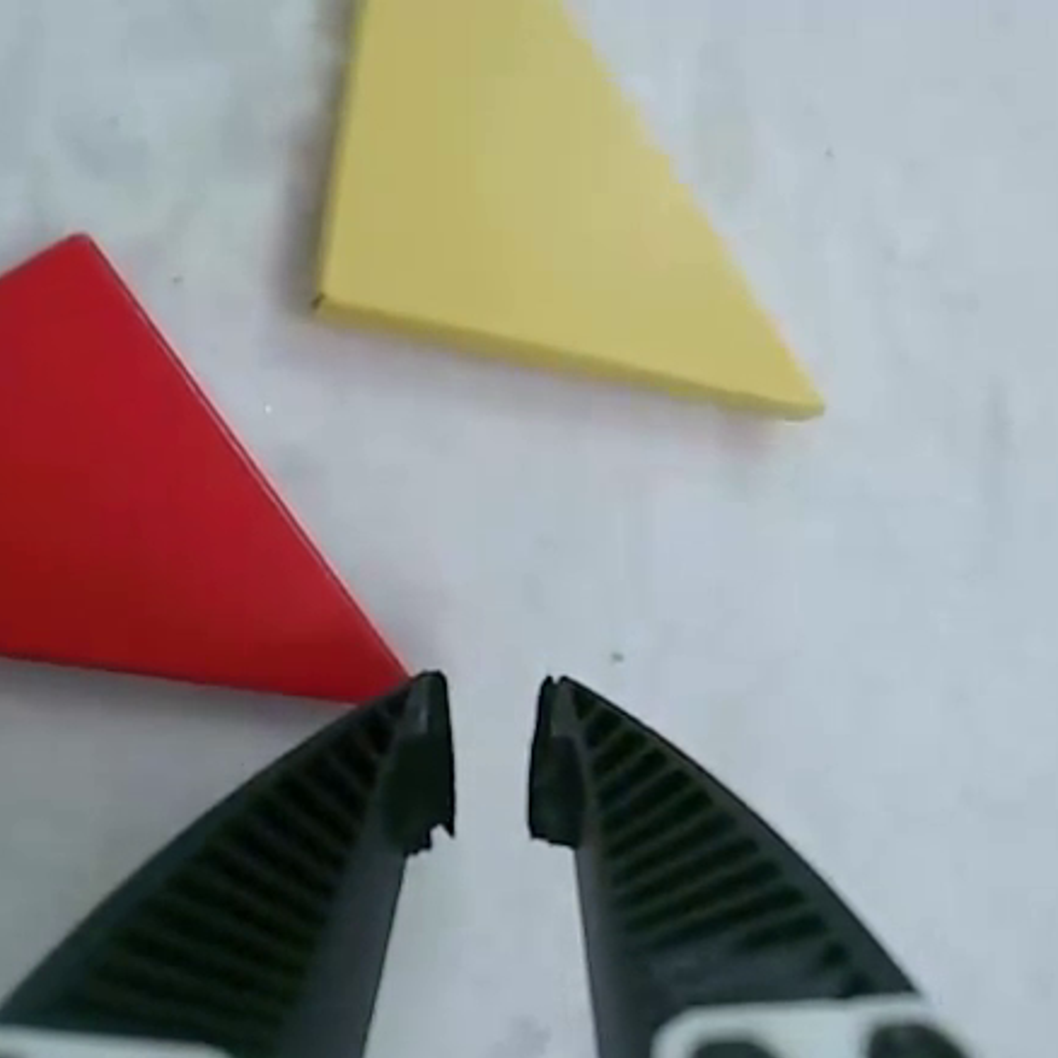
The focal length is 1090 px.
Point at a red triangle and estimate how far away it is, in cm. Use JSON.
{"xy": [13, 484], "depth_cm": 12.3}
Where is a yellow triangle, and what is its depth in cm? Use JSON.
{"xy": [506, 216], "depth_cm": 13.8}
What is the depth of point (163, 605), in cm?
12.8
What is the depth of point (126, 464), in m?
0.13
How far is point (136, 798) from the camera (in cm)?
13.6
